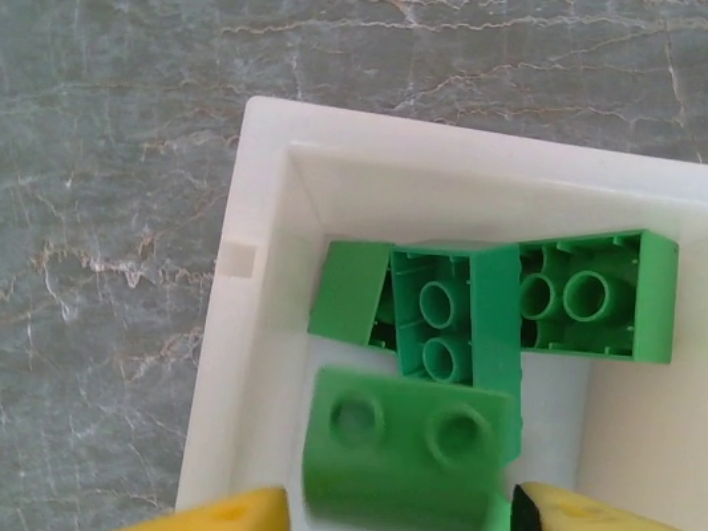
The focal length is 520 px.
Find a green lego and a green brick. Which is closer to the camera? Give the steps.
Green lego: at (598, 292), depth ≈ 12.6 cm
Green brick: at (352, 305), depth ≈ 14.6 cm
Depths: 12.6 < 14.6
Answer: green lego
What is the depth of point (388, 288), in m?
0.143
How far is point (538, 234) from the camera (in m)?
0.129
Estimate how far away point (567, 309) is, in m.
0.124
